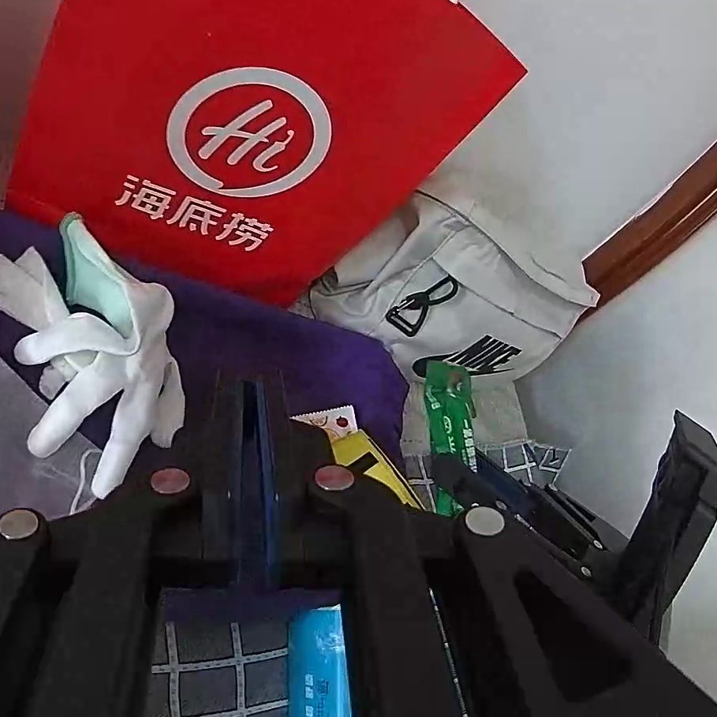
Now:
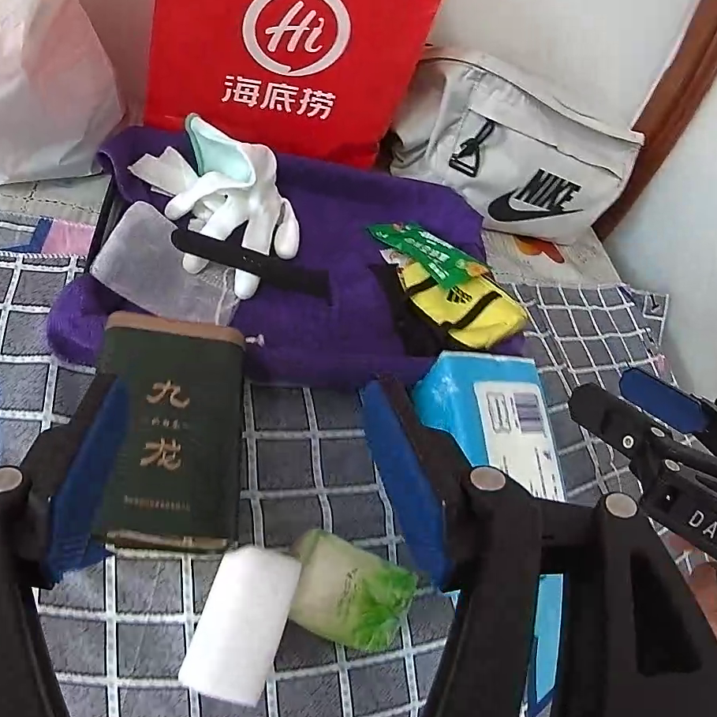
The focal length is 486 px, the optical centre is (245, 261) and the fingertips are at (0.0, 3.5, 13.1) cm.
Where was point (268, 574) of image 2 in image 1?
out of view
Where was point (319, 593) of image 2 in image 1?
out of view
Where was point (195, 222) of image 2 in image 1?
[51, 375]
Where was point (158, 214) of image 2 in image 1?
[2, 365]
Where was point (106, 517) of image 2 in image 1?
out of view
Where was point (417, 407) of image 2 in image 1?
[294, 645]
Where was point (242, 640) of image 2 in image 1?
out of view
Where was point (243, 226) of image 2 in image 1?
[115, 400]
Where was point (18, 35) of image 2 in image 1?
out of view
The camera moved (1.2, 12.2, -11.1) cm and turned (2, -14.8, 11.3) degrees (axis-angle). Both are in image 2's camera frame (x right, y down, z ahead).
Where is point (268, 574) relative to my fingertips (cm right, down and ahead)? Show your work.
In image 1: out of view, so can't triangulate
Estimated depth ≈ 18.2 cm
Right of the camera ≈ 1.0 cm
Down from the camera ≈ 13.8 cm
Offset = (right, down, depth) − fingertips = (1.0, 13.8, 18.2) − (0.0, 3.5, 13.1) = (1.0, 10.3, 5.1) cm
Between the fingers? no
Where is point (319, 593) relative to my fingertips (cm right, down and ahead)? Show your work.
In image 1: out of view, so can't triangulate
Estimated depth ≈ 21.2 cm
Right of the camera ≈ 3.9 cm
Down from the camera ≈ 17.7 cm
Offset = (right, down, depth) − fingertips = (3.9, 17.7, 21.2) − (0.0, 3.5, 13.1) = (3.9, 14.2, 8.1) cm
Between the fingers? no
